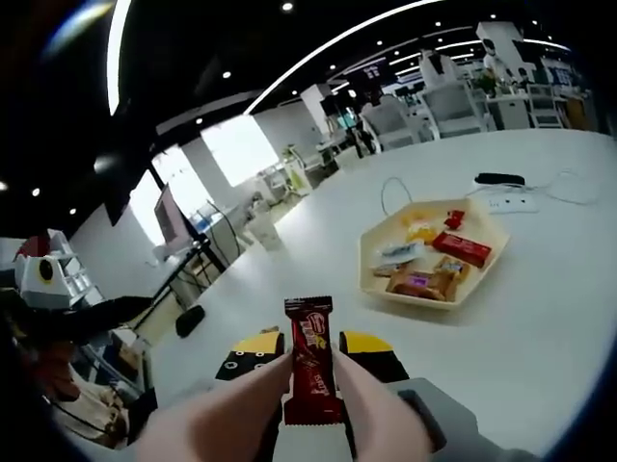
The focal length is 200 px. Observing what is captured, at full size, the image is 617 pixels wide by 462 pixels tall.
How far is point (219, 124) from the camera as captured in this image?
4.255m

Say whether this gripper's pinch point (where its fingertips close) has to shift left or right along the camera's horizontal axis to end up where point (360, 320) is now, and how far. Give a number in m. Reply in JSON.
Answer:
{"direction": "right", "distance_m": 0.047}

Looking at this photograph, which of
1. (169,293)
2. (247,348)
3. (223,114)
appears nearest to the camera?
(247,348)

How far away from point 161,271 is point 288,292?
0.658 m

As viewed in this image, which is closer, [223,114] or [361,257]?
[361,257]

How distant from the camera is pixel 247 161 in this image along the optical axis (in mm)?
4801

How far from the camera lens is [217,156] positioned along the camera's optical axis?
431.6 centimetres

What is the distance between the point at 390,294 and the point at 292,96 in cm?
654.2

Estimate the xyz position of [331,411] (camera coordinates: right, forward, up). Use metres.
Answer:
(0.011, 0.080, -0.093)

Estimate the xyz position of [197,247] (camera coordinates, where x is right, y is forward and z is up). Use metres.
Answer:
(-0.388, 0.617, -0.032)

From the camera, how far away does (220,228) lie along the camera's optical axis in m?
1.998

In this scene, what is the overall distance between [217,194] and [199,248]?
4.292 meters

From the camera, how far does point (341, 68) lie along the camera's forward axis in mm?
4202

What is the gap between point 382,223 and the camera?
0.318 m

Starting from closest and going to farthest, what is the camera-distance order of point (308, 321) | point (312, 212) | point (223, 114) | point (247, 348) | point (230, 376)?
point (230, 376) < point (247, 348) < point (308, 321) < point (312, 212) < point (223, 114)

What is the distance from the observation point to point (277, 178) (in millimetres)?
4338

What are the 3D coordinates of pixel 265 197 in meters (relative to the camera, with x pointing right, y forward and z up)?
(-1.074, 4.635, 0.954)

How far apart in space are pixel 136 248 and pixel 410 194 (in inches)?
172.66

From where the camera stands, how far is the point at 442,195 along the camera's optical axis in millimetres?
342

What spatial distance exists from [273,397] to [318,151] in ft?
12.246

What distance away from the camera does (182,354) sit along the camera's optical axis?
0.319 meters

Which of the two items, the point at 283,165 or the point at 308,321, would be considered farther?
the point at 283,165

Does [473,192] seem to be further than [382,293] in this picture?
Yes

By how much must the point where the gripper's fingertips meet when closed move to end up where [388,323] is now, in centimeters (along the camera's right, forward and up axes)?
(7.3, 7.4, -4.0)

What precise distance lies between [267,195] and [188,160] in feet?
7.015

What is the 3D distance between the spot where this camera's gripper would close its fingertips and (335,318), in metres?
0.130

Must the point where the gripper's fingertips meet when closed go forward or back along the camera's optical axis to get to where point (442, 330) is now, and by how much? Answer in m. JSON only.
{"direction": "forward", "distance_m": 0.028}
